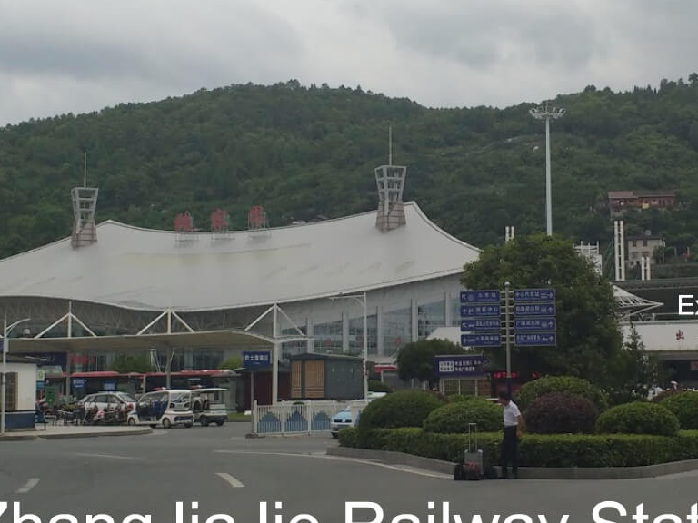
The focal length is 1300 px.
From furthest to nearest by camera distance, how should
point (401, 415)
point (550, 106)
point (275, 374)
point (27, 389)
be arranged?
point (550, 106) → point (275, 374) → point (27, 389) → point (401, 415)

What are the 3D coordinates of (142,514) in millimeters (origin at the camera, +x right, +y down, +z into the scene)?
(-2534, 3107, 16317)

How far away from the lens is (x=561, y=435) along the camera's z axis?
22829 mm

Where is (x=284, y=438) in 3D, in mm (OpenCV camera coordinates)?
(-2163, 6005, 44824)

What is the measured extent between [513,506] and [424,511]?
129cm

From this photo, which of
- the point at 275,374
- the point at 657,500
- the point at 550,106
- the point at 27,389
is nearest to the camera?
the point at 657,500

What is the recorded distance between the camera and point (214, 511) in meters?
16.4

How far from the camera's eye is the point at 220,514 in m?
16.0

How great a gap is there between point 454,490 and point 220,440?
23.6 m

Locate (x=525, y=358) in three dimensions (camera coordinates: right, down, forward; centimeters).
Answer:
(581, 317, 4274)

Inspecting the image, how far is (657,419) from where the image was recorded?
23423 millimetres

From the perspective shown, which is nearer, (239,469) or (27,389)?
(239,469)

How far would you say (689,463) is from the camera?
2377cm

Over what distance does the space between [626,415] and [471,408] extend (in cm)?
312

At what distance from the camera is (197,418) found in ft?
196

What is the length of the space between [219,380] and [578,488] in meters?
59.0

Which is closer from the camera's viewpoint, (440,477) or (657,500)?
(657,500)

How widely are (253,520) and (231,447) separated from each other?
21741mm

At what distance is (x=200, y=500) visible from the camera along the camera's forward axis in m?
18.0

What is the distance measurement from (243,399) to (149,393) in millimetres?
13510

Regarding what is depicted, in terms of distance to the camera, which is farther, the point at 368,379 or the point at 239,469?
the point at 368,379

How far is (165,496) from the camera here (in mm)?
18881

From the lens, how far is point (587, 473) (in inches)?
860
